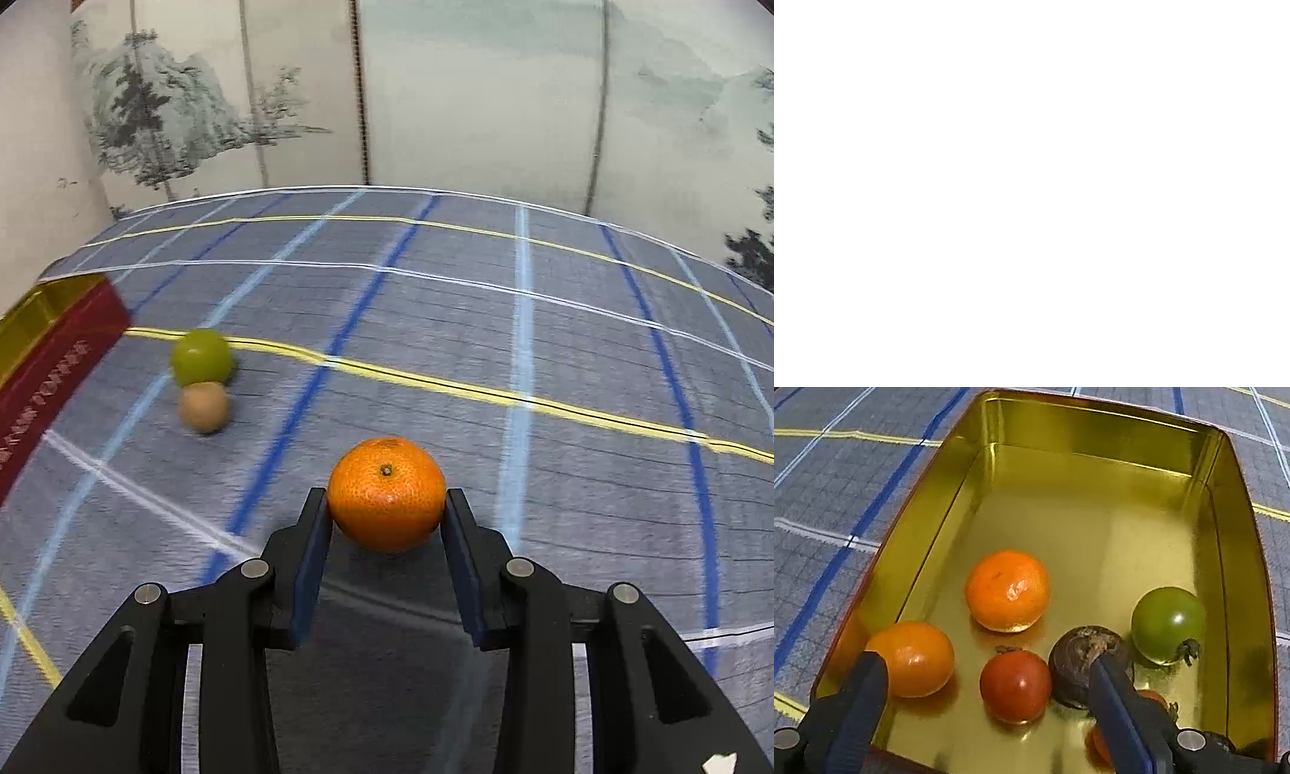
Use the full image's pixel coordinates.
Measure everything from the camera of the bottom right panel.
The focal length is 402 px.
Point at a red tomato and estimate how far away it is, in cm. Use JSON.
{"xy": [1015, 685], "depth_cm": 15.4}
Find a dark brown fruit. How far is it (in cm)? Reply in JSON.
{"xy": [1076, 658], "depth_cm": 16.2}
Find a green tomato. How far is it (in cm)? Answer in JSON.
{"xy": [1169, 625], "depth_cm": 16.3}
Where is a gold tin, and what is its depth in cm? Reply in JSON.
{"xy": [1243, 531], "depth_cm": 18.5}
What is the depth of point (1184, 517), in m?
0.244
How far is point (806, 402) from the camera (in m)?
0.382
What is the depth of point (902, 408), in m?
0.351
